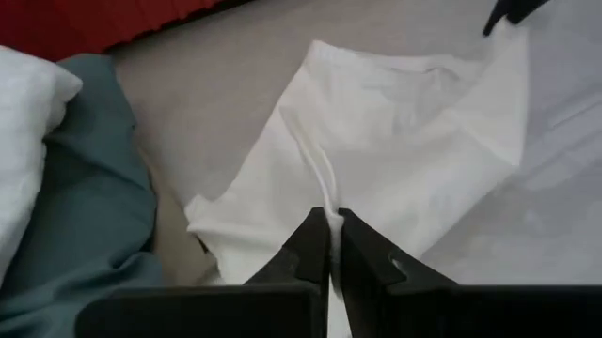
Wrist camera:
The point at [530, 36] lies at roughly 29.8 cm from the camera.
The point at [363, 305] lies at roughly 6.9 cm from the camera.
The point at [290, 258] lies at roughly 6.9 cm from the camera.
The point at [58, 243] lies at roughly 18.1 cm from the camera.
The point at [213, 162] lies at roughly 25.0 cm from the camera.
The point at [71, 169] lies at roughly 20.7 cm from the camera.
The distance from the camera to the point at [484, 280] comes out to 18.5 cm.
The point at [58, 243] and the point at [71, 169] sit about 5.3 cm from each other.
